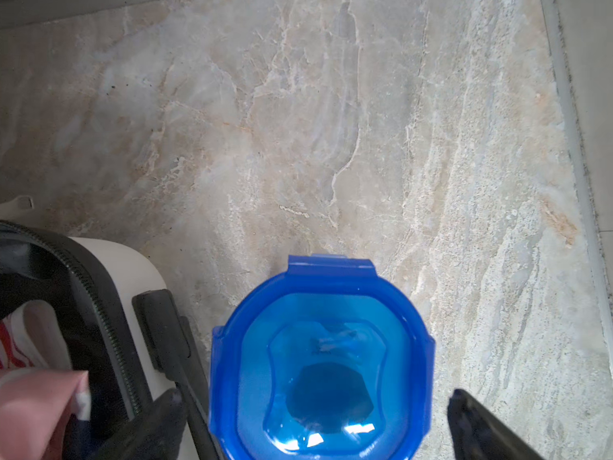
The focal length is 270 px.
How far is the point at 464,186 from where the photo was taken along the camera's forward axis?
0.261 meters

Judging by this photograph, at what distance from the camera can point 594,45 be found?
253mm

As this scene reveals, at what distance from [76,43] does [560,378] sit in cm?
53.4

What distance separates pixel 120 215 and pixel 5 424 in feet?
0.482

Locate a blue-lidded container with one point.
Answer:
[321,367]

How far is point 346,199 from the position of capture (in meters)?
0.251

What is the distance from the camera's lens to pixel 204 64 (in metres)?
0.247

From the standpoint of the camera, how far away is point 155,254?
0.236m

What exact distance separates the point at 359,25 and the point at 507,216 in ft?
0.722

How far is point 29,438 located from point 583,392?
1.467 feet

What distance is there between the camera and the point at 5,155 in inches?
9.12

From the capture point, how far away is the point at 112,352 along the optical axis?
0.130m

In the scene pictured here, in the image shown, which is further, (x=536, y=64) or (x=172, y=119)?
(x=536, y=64)

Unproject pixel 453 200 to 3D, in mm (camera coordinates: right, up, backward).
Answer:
(141, 25, -260)

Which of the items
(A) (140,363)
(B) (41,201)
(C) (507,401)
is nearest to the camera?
(A) (140,363)

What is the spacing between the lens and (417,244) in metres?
0.255

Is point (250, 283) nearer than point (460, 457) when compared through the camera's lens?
No

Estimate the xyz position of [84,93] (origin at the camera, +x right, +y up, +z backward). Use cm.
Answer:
(-18.7, 10.7, -23.9)
